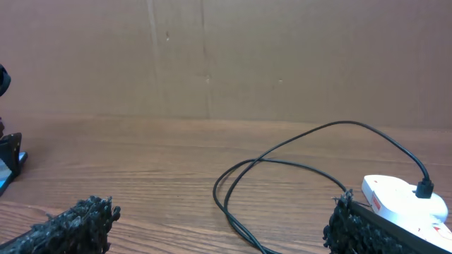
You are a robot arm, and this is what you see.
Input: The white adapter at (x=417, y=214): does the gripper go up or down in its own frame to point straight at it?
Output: Down.
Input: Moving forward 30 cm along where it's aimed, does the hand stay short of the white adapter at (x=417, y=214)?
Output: No.
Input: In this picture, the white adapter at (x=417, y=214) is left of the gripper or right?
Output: Right.
